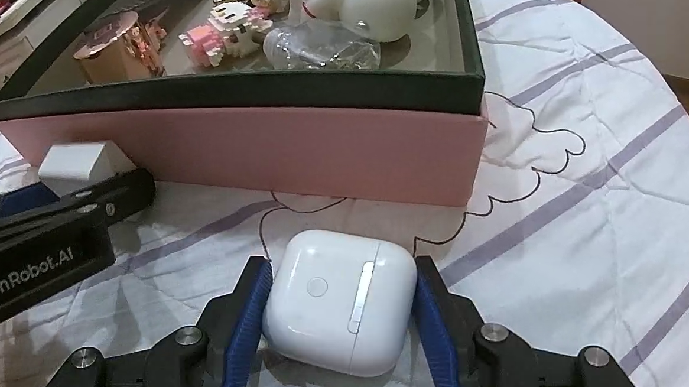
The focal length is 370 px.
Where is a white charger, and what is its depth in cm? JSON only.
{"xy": [339, 302], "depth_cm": 9.6}
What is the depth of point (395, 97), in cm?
10.2
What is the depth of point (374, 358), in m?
0.09
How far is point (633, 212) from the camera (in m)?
0.12
